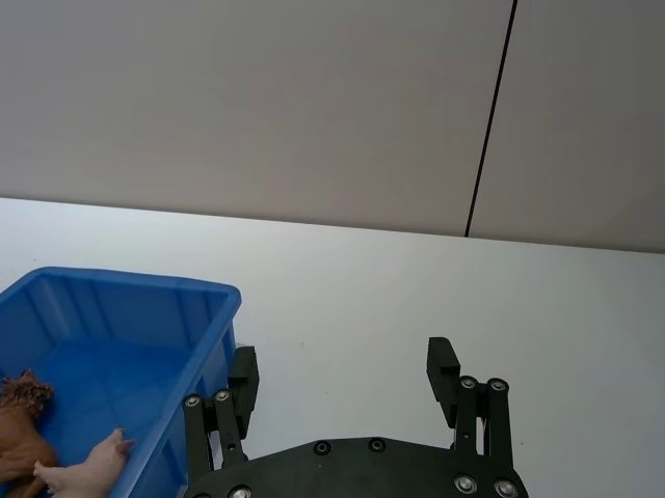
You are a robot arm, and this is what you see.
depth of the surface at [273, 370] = 35 cm.
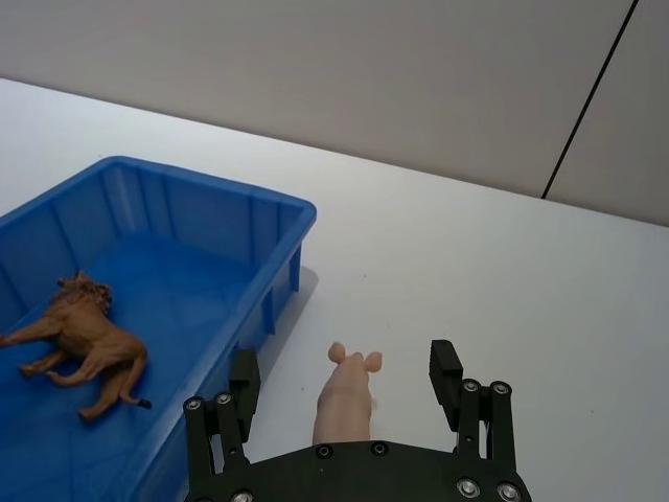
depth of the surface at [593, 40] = 39 cm.
